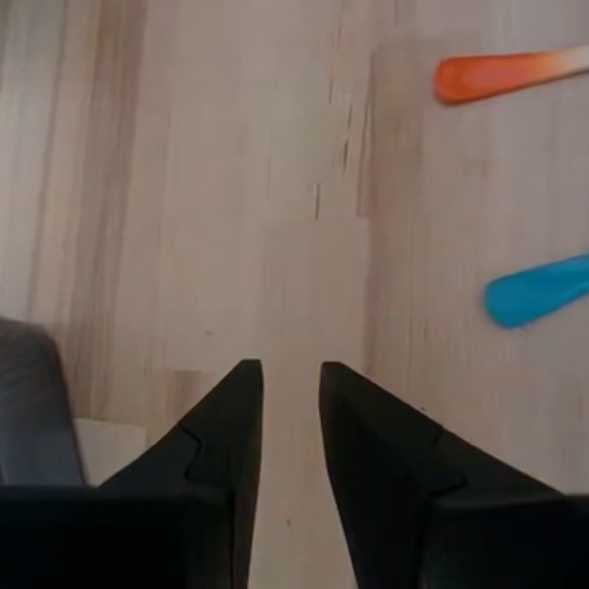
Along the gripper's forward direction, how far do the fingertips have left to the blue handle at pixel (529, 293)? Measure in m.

0.078

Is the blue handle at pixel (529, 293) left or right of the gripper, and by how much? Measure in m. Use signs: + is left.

-0.087

